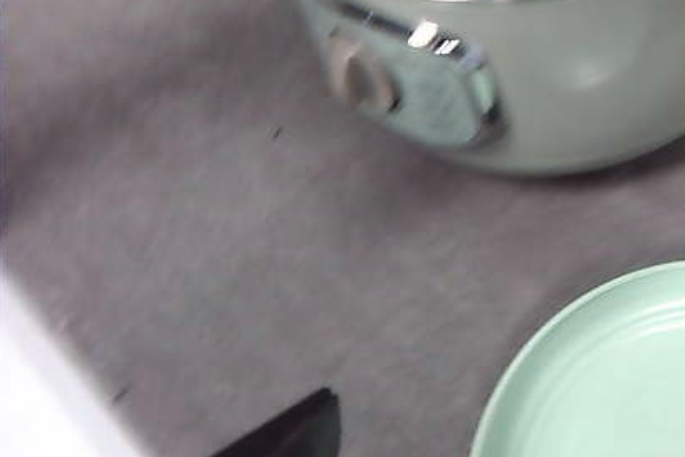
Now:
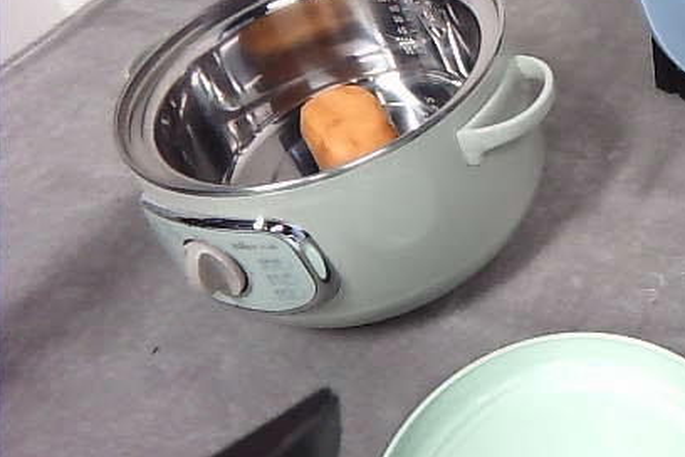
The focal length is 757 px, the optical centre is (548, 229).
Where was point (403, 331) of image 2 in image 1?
[558, 192]
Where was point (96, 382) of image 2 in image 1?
[210, 152]
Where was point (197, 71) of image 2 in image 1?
out of view
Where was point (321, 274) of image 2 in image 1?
[485, 113]
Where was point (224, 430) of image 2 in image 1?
[340, 253]
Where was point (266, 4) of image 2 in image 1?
out of view
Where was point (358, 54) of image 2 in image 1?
out of view
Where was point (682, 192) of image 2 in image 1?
out of view
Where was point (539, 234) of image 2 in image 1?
out of view
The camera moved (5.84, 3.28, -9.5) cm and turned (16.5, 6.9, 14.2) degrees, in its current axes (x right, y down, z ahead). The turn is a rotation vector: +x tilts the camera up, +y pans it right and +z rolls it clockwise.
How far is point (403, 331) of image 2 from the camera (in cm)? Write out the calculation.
Same point in image 1: (558, 192)
Lens distortion: small
Without the rotation = (558, 192) rotated by (-16.5, -6.9, -14.2) degrees = (484, 422)
Shift in y = 422 − 331 = 91 px
Pixels from centre = 422 − 229 = 193 px
Depth = (focal length × move down − pixels from centre × move ahead) ÷ shift = (757 × 3.28 − 193 × (-9.5)) ÷ 91 = (2482.96 − (-1833.5)) ÷ 91 = 4316.46 ÷ 91 = 47.4 cm
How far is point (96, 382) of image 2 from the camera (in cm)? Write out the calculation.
Same point in image 1: (210, 152)
Lens distortion: small
Without the rotation = (210, 152) rotated by (-16.5, -6.9, -14.2) degrees = (101, 479)
Shift in y = 479 − 382 = 97 px
Pixels from centre = 479 − 229 = 250 px
Depth = (focal length × move down − pixels from centre × move ahead) ÷ shift = (757 × 3.28 − 250 × (-9.5)) ÷ 97 = (2482.96 − (-2375)) ÷ 97 = 4857.96 ÷ 97 = 50.1 cm
